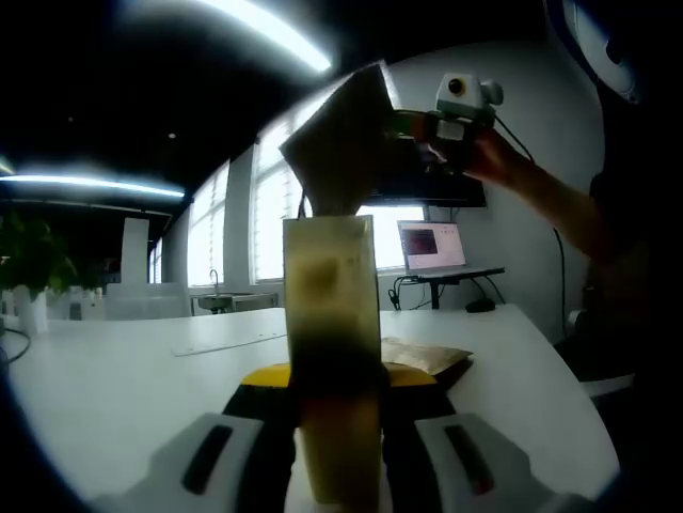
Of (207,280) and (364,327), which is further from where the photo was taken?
(207,280)

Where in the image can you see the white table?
(118, 374)

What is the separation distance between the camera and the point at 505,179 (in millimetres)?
240

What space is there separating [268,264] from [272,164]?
4.077 feet

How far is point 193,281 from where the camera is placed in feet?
12.478

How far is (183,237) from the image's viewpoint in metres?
4.260

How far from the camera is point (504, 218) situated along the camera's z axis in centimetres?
104.4

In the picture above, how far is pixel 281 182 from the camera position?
7.963ft

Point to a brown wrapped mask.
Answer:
(348, 144)

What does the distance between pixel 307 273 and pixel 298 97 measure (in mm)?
3022

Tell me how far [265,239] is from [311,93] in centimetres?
185.1

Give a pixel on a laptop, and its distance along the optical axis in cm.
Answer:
[433, 246], 105.4 cm

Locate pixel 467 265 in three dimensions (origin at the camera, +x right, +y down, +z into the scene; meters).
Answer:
(0.742, 0.034, 1.183)

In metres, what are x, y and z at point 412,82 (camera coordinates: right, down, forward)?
(0.588, -1.464, 1.384)

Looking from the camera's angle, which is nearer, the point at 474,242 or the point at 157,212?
the point at 474,242

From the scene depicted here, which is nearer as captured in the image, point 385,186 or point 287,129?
point 385,186

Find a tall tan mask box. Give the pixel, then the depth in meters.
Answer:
(333, 321), 0.086 meters

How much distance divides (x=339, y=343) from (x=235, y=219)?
3254 mm

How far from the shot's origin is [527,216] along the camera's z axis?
3.116 feet

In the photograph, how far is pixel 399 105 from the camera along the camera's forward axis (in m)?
1.469

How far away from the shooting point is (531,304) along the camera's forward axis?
92.1cm
